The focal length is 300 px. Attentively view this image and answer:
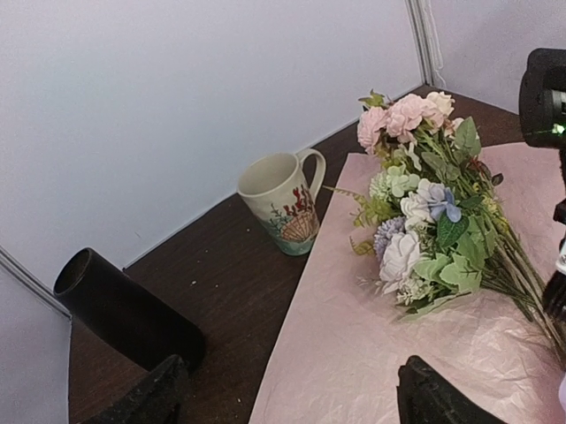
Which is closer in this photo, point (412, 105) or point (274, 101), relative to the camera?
point (412, 105)

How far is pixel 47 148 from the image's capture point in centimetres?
44.5

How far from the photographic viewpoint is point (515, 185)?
378 millimetres

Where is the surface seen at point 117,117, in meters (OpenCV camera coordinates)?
(-0.335, -0.199, 0.487)

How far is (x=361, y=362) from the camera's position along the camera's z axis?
298 millimetres

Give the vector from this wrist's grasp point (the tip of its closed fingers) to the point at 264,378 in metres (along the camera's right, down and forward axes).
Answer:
(-0.032, 0.136, 0.229)

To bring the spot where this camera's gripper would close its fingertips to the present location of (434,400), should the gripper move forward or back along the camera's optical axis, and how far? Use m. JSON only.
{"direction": "back", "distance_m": 0.027}

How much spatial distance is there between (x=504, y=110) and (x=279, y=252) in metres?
0.577

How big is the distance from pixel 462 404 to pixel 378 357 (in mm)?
263

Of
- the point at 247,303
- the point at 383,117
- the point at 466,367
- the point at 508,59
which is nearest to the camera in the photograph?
the point at 466,367

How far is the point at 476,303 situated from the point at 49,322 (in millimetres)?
854

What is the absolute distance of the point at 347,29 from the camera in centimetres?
58.3

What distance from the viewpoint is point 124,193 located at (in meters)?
0.565

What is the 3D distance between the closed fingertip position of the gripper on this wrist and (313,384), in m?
0.243

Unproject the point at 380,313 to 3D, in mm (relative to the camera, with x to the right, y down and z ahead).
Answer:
(108, 110, 335)

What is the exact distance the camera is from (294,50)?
0.567 meters

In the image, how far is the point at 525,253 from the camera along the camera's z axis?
0.936 feet

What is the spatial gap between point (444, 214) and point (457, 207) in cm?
2.5

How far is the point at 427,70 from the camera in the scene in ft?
2.336

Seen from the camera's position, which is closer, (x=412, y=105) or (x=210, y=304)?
(x=412, y=105)

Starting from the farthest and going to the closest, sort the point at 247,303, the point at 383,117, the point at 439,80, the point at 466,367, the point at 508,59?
1. the point at 439,80
2. the point at 508,59
3. the point at 247,303
4. the point at 383,117
5. the point at 466,367

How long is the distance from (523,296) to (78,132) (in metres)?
0.744

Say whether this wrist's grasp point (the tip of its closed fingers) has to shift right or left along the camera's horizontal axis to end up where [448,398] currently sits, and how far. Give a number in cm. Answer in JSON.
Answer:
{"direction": "right", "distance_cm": 4.1}

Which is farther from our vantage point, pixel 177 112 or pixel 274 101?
pixel 274 101

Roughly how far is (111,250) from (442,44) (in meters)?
0.984

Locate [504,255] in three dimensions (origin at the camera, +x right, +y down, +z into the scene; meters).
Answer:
(0.243, 0.040, 0.277)

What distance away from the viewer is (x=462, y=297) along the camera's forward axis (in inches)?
12.02
